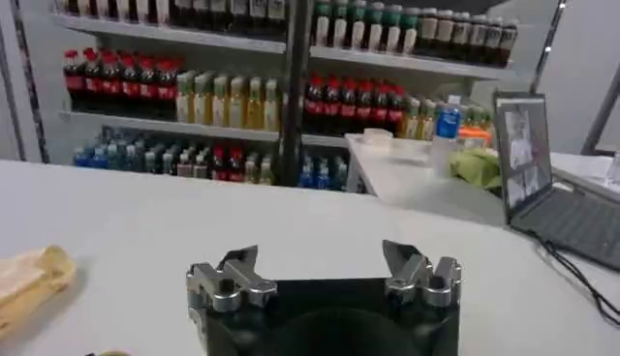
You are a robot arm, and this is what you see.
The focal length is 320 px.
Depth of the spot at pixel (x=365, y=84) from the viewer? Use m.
1.399 metres

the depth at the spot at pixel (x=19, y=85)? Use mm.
1819 millimetres

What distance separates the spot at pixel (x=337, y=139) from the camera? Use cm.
137.0 centimetres

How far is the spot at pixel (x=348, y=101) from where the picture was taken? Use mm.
1375 millimetres

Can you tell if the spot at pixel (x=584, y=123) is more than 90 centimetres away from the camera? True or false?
True

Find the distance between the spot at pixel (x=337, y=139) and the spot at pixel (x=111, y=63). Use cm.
97.2 centimetres

